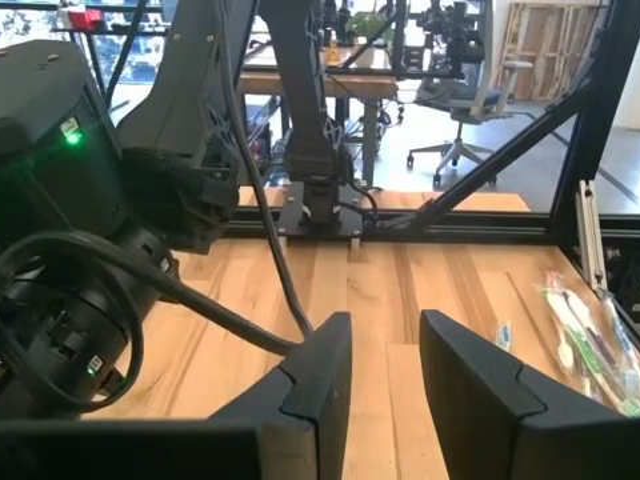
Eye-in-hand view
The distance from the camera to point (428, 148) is 3253mm.
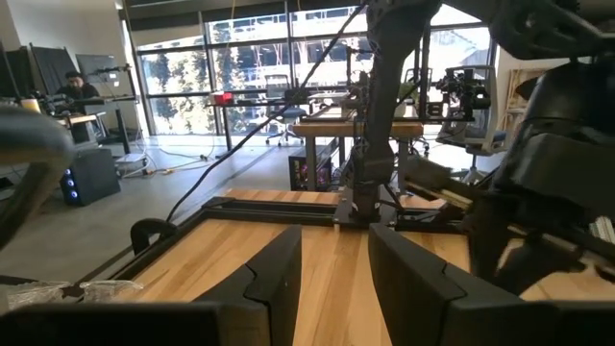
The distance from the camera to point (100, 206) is 3176mm.
